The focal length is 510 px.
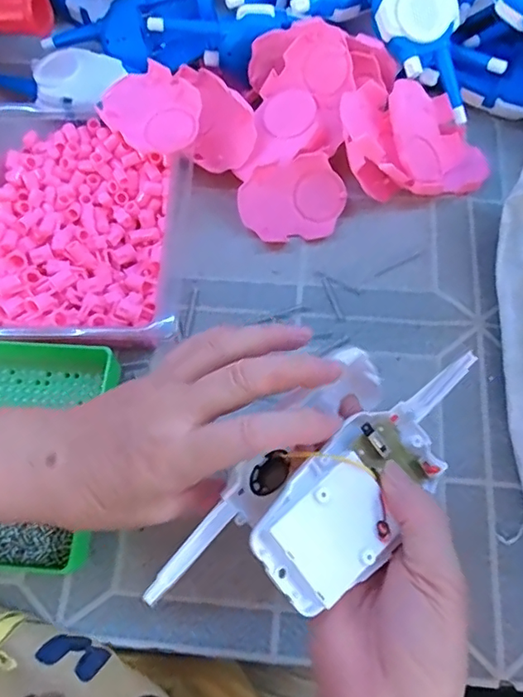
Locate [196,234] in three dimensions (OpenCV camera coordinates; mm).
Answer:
(-55, -97, 437)

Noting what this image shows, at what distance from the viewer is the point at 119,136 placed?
16.00 inches

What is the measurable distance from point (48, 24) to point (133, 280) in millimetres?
259

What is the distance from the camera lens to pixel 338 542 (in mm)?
241

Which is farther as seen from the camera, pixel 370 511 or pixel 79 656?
pixel 79 656

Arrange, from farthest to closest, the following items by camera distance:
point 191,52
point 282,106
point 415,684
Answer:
point 191,52, point 282,106, point 415,684

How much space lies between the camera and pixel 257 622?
0.33m

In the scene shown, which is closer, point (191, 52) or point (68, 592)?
point (68, 592)

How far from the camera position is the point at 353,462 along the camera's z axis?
253 mm

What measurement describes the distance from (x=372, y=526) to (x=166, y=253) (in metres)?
0.28

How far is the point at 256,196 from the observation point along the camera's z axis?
0.42 metres

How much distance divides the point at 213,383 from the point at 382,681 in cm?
15.2

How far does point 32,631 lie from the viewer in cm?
30.2

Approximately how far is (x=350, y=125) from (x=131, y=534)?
349mm

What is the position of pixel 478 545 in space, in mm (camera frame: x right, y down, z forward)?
(143, 129, 338)

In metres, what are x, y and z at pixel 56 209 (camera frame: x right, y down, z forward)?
(-0.164, -0.112, 0.411)

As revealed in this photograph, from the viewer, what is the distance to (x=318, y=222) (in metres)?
0.43

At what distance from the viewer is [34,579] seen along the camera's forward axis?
0.34 m

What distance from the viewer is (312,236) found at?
43.0cm

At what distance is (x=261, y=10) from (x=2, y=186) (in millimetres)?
261

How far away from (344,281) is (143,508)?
0.802ft

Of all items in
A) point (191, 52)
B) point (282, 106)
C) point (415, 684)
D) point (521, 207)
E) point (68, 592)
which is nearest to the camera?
point (415, 684)

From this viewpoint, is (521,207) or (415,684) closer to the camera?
(415,684)
